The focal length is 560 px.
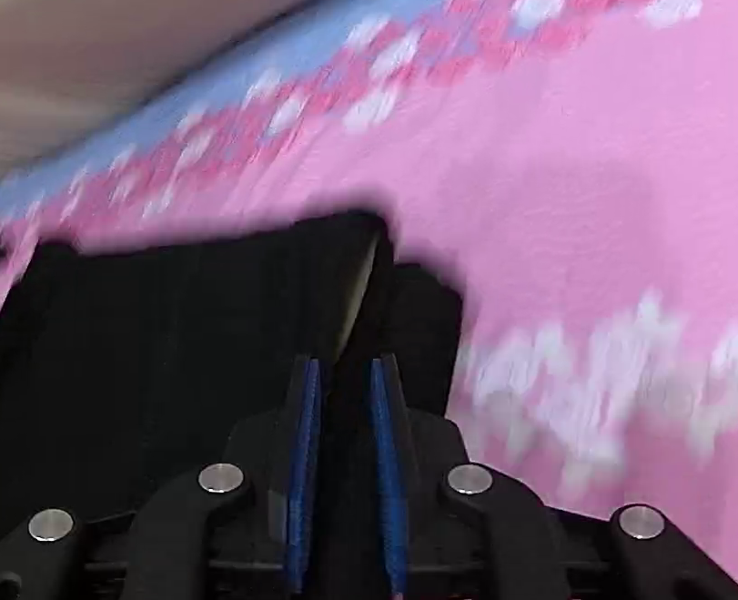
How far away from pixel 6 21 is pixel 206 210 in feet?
1.023

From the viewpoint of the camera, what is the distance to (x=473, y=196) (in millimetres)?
249

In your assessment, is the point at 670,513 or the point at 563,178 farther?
the point at 563,178

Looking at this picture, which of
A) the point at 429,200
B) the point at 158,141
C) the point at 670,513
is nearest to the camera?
the point at 670,513

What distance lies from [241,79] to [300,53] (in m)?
0.066

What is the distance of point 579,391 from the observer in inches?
6.89

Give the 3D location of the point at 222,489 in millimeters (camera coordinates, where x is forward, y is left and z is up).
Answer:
(78, 21, -29)

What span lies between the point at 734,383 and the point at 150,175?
45.4cm

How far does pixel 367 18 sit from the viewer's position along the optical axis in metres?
0.399

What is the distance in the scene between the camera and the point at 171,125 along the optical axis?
48.8 cm

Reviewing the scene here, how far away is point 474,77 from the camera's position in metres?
0.297

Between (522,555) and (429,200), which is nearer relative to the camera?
(522,555)

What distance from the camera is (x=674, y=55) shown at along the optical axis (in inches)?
8.79

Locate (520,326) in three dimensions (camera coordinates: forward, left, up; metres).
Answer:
(0.201, -0.056, -0.010)

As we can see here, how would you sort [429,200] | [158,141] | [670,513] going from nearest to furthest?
[670,513]
[429,200]
[158,141]

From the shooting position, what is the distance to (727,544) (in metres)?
0.124

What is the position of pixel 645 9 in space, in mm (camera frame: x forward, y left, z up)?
(249, -155, 154)

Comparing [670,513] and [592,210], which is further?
[592,210]

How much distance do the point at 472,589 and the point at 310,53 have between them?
42.7 centimetres

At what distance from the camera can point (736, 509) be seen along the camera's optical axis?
0.127 meters

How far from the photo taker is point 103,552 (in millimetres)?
70

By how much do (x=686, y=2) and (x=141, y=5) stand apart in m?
0.427

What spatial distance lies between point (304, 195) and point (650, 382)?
222 mm
